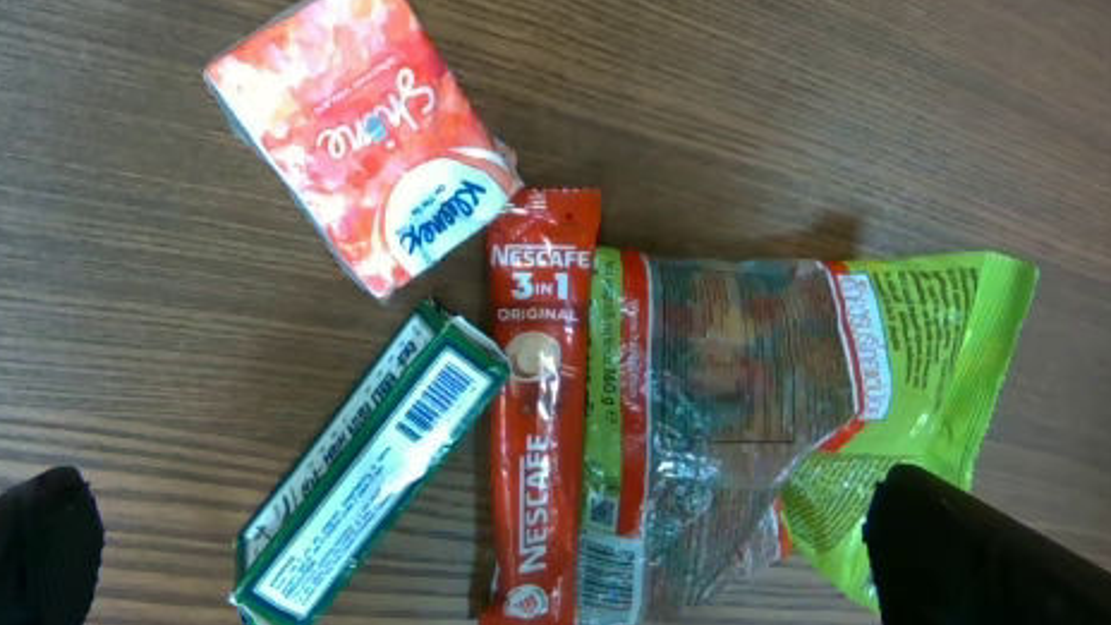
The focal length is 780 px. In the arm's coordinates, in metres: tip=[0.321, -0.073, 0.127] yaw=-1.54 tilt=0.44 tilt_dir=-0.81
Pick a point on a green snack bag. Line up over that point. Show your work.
Green snack bag: pixel (935, 307)
Going straight down, the gripper lands at: (324, 271)
Error right in the image ~ 0.197 m
Error up in the image ~ -0.016 m
Image right, in the arm's axes = (cos(yaw), sin(yaw)) = (cos(-1.54), sin(-1.54)) = (0.031, -1.000)
Image up, in the arm's axes = (-sin(yaw), cos(yaw)) = (1.000, 0.031)
Move = error right * image right + error up * image up = 0.197 * (0.031, -1.000) + (-0.016) * (1.000, 0.031) = (-0.010, -0.197) m
Target = tip + move = (0.321, -0.073) + (-0.010, -0.197) = (0.311, -0.270) m
Distance to move = sqrt((-0.010)**2 + (-0.197)**2) = 0.197 m
Lined up already (within 0.02 m)? 0.197 >= 0.02, so no
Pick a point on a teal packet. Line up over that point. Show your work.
Teal packet: pixel (302, 511)
Going straight down, the gripper lands at: (324, 271)
Error right in the image ~ -0.011 m
Error up in the image ~ -0.058 m
Image right, in the arm's axes = (cos(yaw), sin(yaw)) = (cos(-1.54), sin(-1.54)) = (0.031, -1.000)
Image up, in the arm's axes = (-sin(yaw), cos(yaw)) = (1.000, 0.031)
Move = error right * image right + error up * image up = -0.011 * (0.031, -1.000) + (-0.058) * (1.000, 0.031) = (-0.058, 0.009) m
Target = tip + move = (0.321, -0.073) + (-0.058, 0.009) = (0.263, -0.064) m
Distance to move = sqrt((-0.058)**2 + 0.009**2) = 0.059 m
Lined up already (within 0.02 m)? 0.059 >= 0.02, so no
